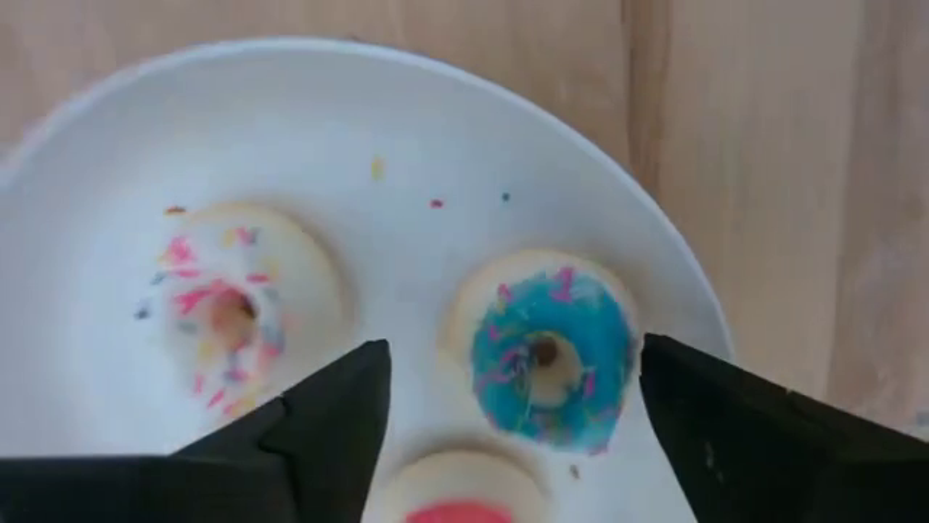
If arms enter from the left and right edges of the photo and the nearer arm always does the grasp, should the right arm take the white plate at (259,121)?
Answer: no
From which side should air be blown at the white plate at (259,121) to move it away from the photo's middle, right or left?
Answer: right
